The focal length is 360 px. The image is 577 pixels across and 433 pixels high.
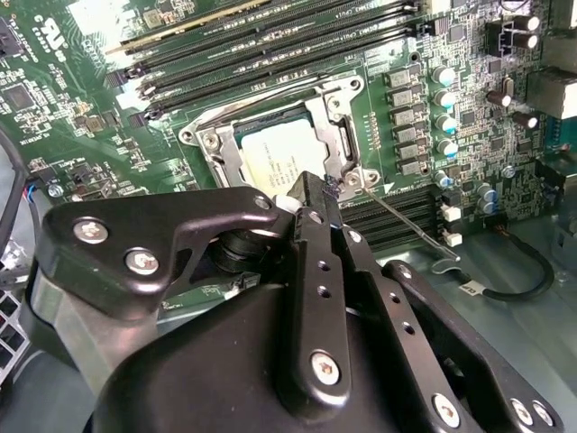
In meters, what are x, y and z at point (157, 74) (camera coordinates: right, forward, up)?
(-0.064, 0.176, 0.069)

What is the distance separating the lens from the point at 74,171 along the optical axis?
0.666 ft

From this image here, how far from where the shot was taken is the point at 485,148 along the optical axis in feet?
0.68

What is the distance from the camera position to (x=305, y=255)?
0.313 ft

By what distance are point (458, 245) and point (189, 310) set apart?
19.3 centimetres

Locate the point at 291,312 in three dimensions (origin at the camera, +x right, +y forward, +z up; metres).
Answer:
(0.001, 0.077, -0.021)

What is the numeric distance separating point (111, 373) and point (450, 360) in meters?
0.09

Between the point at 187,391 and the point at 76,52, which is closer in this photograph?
the point at 187,391

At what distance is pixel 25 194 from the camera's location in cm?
18.8

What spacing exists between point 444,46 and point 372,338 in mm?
159

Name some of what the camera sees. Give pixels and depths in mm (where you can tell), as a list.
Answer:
- slim wire locking lever [406,220]
- thin silver windowed cpu cover [335,125]: 190 mm

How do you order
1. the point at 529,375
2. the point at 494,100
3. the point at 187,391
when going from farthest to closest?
the point at 494,100
the point at 529,375
the point at 187,391

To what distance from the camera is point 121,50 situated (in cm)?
17.2

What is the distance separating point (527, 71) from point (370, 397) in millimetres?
195

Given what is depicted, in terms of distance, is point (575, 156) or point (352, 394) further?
point (575, 156)

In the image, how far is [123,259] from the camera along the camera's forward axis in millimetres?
71

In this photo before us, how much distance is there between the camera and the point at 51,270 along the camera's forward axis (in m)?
0.07

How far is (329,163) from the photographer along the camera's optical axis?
200 millimetres
